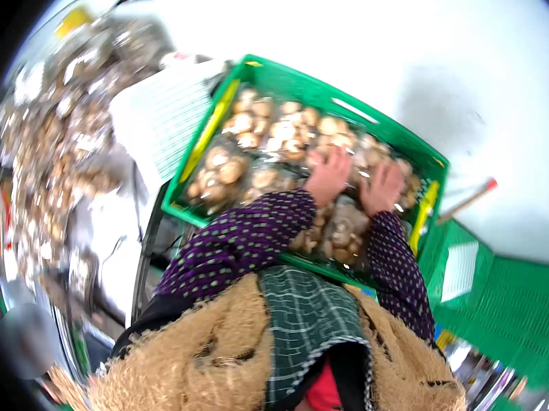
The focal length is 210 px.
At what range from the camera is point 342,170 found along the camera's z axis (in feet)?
1.479

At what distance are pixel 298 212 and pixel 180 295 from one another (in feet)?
0.838

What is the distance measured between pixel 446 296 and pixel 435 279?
88.8 centimetres

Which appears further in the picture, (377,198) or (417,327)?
(377,198)

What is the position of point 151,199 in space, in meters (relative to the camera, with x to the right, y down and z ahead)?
(-0.312, -0.017, 0.465)

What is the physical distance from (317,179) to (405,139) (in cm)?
27.7

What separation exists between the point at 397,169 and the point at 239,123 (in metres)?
0.418

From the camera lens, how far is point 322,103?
481 millimetres

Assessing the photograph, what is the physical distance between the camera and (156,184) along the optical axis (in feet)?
1.500

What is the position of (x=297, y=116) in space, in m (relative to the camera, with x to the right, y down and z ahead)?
(0.053, -0.226, 0.501)

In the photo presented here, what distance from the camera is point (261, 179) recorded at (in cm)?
49.1

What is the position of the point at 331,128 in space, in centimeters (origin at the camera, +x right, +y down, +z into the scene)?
(13.8, -19.2, 48.5)

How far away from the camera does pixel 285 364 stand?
0.147 m

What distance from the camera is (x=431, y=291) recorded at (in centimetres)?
69.7

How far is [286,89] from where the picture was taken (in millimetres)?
513

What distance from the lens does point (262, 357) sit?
4.93 inches

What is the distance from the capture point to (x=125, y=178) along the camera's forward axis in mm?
489

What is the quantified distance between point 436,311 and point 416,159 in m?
1.302

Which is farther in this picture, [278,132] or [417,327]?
[278,132]

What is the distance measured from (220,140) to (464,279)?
6.339ft
